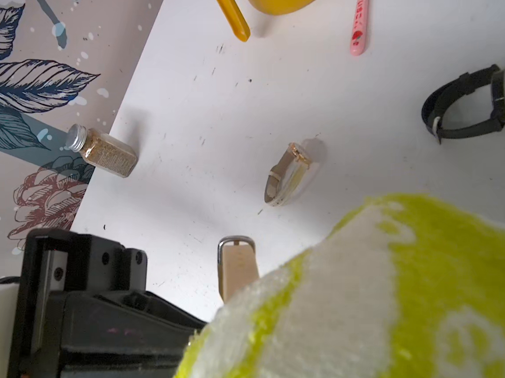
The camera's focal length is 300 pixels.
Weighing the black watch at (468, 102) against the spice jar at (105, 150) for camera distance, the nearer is the black watch.
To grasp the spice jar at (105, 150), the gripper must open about 5.7 cm.
